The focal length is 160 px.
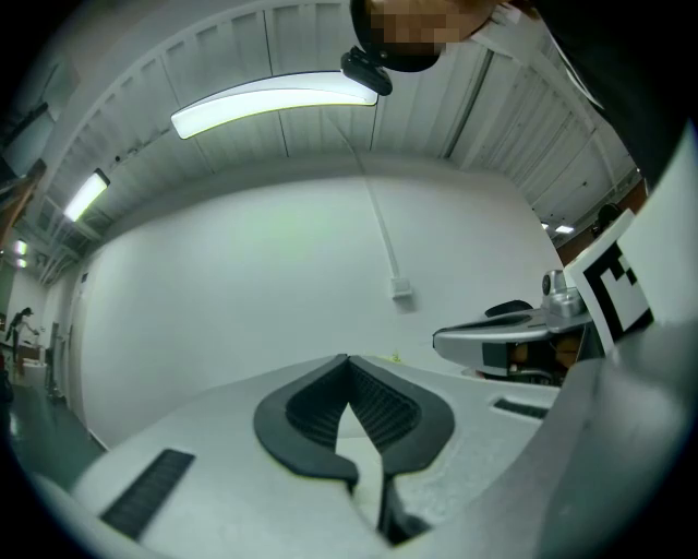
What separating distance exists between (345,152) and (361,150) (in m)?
0.15

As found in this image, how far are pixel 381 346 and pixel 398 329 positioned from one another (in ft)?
0.37

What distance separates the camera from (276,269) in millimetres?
787

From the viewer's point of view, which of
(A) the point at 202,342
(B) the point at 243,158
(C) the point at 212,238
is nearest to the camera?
(A) the point at 202,342

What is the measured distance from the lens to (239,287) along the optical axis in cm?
74.5

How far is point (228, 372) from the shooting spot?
1.966 ft

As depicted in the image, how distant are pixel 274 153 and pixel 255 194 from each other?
0.56 meters

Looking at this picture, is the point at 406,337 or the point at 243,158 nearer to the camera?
the point at 406,337

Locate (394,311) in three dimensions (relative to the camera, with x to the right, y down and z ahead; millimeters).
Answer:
(214, 154, 734)

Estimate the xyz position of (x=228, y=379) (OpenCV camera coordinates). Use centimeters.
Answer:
(-55.2, 46.7, 58.9)

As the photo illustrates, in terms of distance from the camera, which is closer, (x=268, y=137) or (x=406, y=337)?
(x=406, y=337)

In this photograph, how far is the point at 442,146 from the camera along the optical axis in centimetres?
122.4

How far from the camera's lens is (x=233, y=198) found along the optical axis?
0.96m

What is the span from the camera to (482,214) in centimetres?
101.8

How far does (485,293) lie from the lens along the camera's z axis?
790 mm

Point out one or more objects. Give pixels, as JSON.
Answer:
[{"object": "ceiling light", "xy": [274, 99]}]

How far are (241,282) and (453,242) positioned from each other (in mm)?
1221

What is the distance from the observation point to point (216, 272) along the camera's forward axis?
767mm
